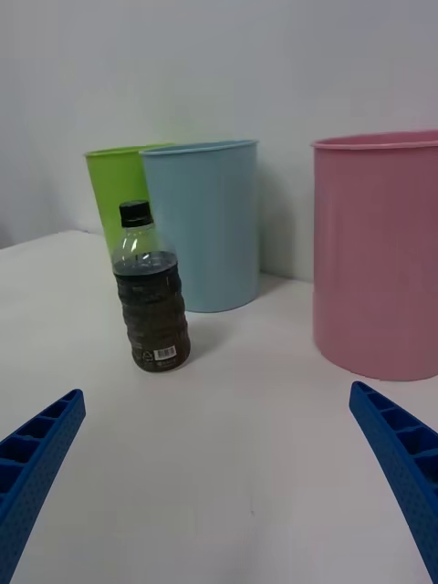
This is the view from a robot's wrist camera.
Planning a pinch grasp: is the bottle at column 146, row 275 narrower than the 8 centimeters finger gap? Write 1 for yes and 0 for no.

1

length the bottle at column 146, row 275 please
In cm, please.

Around 18.4 centimeters, longest side.

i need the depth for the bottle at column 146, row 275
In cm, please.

Its depth is about 35.1 centimeters.

